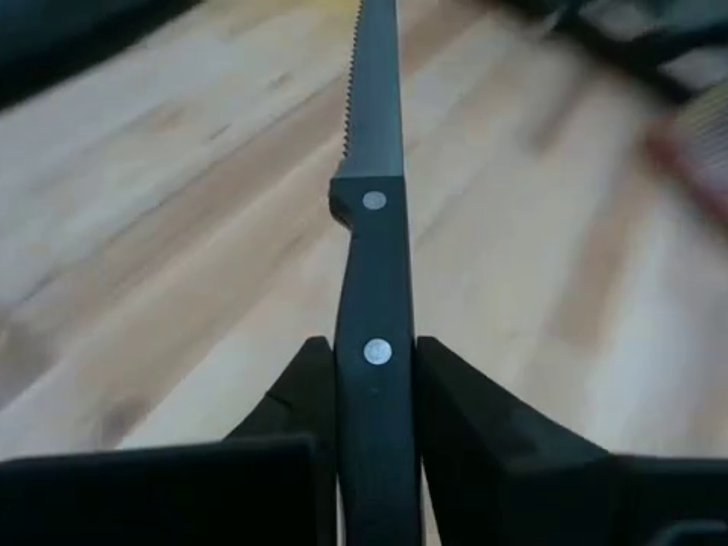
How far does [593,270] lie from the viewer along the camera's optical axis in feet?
1.17

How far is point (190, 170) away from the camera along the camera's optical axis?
0.28 metres

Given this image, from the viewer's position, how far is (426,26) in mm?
483

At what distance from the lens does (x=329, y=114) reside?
35.3 cm

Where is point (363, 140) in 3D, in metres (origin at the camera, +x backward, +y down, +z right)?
(-0.125, -0.034, 0.000)

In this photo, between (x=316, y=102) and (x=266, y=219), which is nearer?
(x=266, y=219)

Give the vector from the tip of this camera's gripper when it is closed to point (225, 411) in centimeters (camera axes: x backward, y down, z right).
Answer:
(-10.2, 4.1, -6.7)

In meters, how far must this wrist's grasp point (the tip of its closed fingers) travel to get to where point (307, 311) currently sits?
0.15

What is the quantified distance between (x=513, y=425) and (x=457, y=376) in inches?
0.71

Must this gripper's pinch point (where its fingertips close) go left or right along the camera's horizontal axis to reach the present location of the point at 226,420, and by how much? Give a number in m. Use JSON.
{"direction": "left", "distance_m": 0.066}

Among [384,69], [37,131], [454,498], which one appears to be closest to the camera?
[454,498]

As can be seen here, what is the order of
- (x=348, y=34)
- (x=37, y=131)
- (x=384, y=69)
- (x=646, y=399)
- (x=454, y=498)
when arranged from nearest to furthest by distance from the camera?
1. (x=454, y=498)
2. (x=384, y=69)
3. (x=37, y=131)
4. (x=646, y=399)
5. (x=348, y=34)

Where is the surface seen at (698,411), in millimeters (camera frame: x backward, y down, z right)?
(-312, 87, 209)

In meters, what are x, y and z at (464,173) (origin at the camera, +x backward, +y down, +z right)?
(-0.368, -0.074, 0.074)

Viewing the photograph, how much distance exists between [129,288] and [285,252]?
8.3cm

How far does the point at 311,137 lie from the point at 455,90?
6.54 inches

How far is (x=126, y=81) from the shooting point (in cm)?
30.4

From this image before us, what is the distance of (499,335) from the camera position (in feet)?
0.95

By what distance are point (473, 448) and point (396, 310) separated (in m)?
0.04

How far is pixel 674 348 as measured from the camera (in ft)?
1.11

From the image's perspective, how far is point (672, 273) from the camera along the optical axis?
0.39 metres

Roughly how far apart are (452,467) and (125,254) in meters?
0.21

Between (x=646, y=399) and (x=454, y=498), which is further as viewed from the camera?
(x=646, y=399)

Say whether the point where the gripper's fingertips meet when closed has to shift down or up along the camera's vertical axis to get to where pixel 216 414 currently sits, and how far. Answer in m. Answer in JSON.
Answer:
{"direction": "down", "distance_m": 0.042}

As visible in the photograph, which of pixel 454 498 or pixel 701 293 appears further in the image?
pixel 701 293

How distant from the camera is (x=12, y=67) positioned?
10.99 inches

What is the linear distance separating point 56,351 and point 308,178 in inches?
6.74
